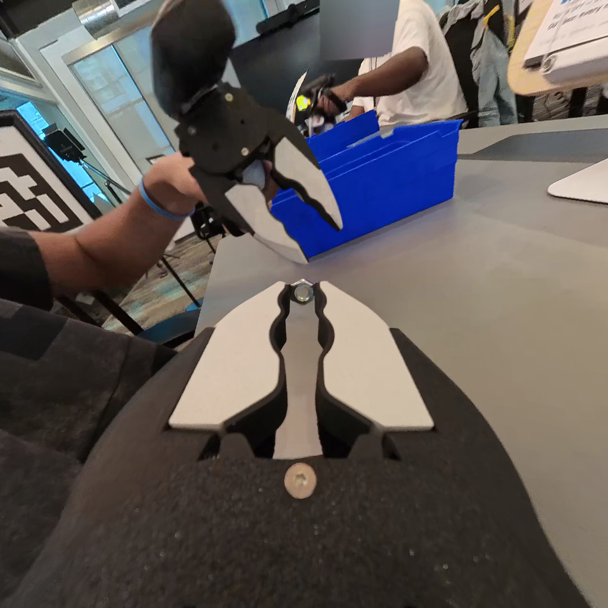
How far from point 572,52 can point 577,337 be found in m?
0.245

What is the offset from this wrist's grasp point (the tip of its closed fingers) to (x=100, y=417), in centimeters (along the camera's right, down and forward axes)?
(-19.5, 11.8, 10.1)

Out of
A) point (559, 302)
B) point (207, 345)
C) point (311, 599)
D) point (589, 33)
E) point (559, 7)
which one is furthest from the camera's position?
point (559, 7)

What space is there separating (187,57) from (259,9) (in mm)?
5414

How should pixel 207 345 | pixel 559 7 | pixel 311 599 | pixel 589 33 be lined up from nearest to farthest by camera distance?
pixel 311 599 → pixel 207 345 → pixel 589 33 → pixel 559 7

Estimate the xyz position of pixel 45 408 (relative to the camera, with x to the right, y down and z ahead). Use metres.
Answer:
(-0.220, 0.089, 0.217)

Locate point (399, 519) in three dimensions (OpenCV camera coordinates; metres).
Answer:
(0.017, 0.037, 0.044)

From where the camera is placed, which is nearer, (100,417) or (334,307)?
(334,307)

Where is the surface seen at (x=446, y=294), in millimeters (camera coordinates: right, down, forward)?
(137, -10, 246)

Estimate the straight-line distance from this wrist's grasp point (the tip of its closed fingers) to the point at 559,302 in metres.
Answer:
0.202

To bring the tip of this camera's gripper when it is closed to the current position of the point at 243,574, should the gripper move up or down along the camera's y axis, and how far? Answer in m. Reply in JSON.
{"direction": "down", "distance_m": 0.051}

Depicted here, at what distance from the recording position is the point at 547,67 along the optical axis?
0.232m

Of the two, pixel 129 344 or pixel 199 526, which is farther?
pixel 129 344

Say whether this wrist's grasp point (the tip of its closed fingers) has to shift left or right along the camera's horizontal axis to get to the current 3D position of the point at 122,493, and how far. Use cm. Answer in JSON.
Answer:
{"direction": "left", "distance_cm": 3.6}

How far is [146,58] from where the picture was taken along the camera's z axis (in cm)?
364.3

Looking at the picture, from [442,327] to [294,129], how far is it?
0.213 meters

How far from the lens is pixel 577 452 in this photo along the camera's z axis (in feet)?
0.417

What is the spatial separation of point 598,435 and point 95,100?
579.2 centimetres

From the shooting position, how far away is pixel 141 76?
3790 mm

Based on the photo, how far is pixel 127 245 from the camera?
1.017 feet

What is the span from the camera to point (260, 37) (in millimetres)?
2913

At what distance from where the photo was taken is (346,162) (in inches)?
20.75

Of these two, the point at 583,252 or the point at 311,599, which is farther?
the point at 583,252

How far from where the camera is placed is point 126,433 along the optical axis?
61 millimetres

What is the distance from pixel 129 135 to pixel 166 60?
17.959 ft

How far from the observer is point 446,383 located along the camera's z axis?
0.241 ft

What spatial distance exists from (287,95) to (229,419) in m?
4.142
